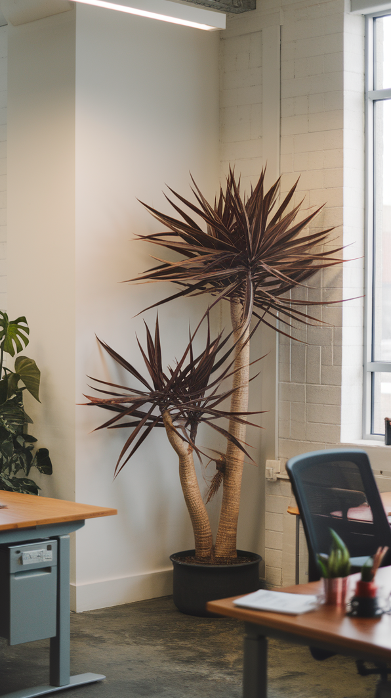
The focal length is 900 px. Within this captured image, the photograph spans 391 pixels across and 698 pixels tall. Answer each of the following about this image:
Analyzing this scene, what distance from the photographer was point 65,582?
12.1ft

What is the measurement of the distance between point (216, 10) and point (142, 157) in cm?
112

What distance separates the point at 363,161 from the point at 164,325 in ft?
4.96

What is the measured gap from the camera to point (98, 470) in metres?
5.06

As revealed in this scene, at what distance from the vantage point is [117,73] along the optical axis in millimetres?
5193

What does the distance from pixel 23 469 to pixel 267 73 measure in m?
2.80

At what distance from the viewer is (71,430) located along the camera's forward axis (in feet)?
16.4

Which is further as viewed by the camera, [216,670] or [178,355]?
[178,355]

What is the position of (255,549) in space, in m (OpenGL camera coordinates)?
(0.37, -1.24, -5.59)

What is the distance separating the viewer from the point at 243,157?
5660 mm

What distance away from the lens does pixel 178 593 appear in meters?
5.02

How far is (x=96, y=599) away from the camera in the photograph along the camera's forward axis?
5.02m

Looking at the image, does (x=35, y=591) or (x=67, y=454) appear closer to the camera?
(x=35, y=591)

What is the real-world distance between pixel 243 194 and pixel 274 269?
0.87 m

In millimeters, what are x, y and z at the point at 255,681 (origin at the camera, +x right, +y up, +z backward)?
(165, -910, -2462)

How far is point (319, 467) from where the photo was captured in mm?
3140

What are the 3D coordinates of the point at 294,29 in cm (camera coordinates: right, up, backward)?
(59, 191, -536)

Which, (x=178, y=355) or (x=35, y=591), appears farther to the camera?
(x=178, y=355)

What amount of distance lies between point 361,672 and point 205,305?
2.83 m

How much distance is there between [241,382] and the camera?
504 cm

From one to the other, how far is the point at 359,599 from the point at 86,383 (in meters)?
2.86
